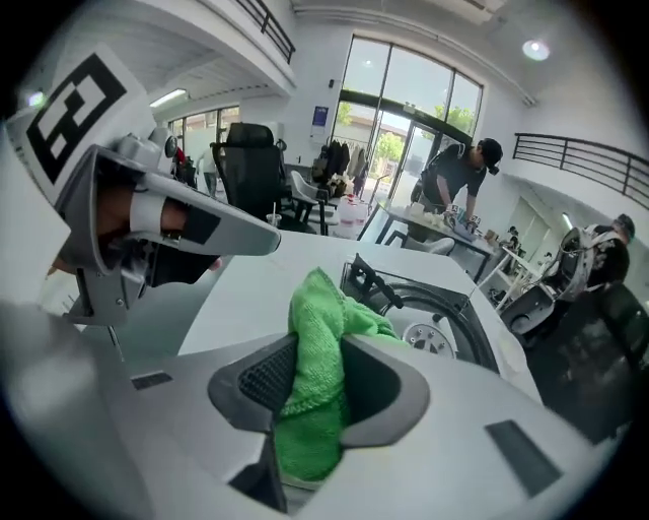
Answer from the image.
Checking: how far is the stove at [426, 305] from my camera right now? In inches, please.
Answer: 6.5 inches
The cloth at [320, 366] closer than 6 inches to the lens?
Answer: yes
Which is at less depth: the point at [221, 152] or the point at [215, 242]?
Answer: the point at [215, 242]
